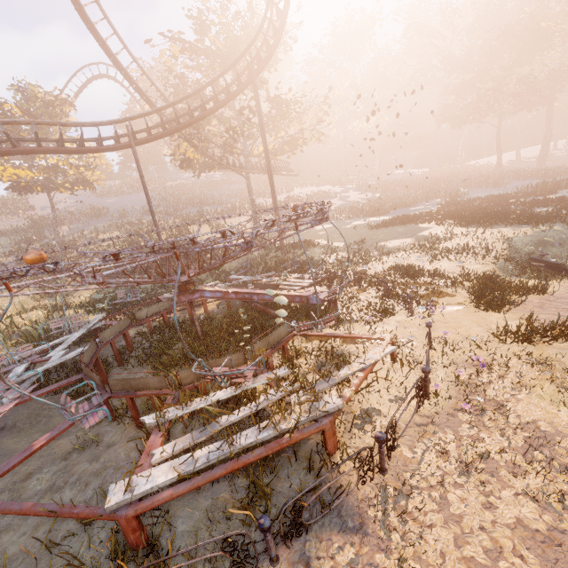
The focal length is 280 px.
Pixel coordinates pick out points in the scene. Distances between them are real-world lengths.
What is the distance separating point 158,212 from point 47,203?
26003 mm

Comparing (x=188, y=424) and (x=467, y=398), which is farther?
(x=188, y=424)

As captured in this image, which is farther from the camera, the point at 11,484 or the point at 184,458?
the point at 11,484

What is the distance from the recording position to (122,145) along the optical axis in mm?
15789

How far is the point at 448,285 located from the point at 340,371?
7723 mm

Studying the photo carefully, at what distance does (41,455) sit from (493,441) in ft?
30.4

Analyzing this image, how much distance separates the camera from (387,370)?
6.37 metres

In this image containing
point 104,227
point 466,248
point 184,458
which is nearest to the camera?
point 184,458

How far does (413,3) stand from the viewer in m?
54.6

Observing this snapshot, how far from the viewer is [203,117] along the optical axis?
17047 millimetres

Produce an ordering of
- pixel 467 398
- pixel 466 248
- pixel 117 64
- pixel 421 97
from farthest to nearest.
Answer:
pixel 421 97, pixel 117 64, pixel 466 248, pixel 467 398

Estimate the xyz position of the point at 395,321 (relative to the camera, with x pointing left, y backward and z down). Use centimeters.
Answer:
(-359, -915, 122)

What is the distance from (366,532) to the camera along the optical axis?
3.76 metres

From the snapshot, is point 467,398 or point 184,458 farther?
point 467,398

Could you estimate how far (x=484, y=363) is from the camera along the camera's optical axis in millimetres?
6078

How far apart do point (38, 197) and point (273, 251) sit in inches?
2345

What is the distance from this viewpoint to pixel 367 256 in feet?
57.8

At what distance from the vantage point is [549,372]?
589 centimetres

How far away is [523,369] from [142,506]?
7.47 m

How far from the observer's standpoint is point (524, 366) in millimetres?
6152

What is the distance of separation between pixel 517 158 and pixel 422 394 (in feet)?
295

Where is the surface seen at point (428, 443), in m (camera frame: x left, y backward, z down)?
(-2.43, -4.79, 2.69)

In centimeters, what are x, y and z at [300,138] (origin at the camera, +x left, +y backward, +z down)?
(-156, -2705, -1390)
